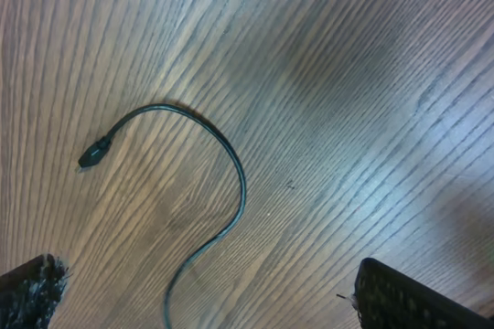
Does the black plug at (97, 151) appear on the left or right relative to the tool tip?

left

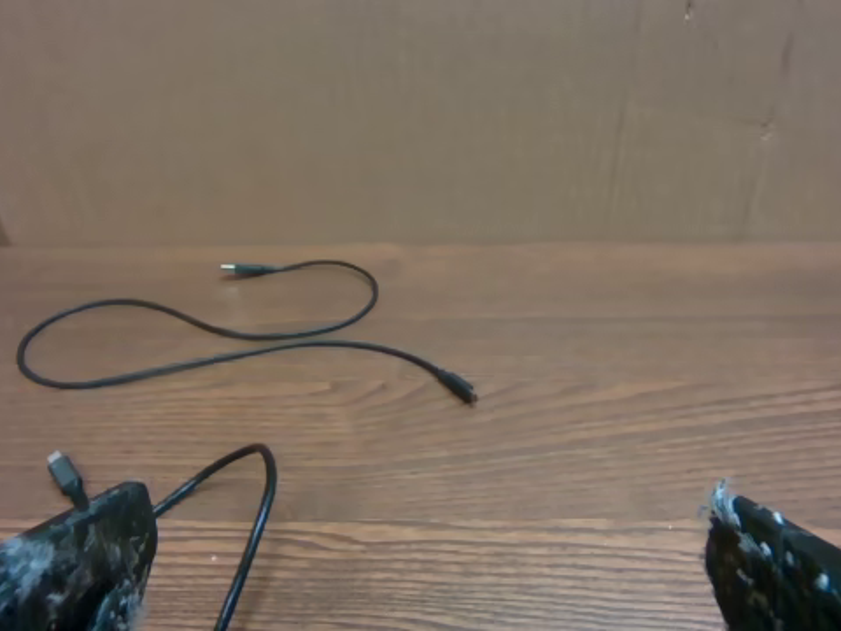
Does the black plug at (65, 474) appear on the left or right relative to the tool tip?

left

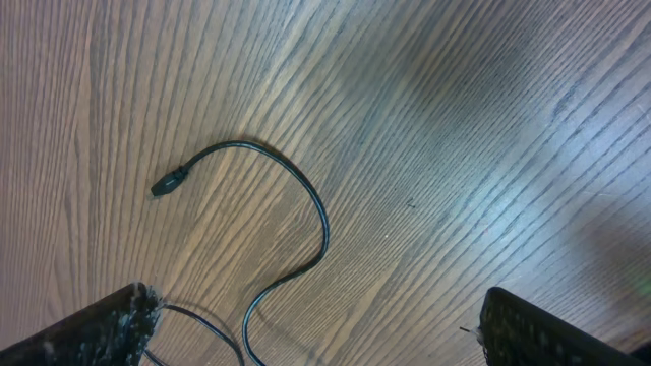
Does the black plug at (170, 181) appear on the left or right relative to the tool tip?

left

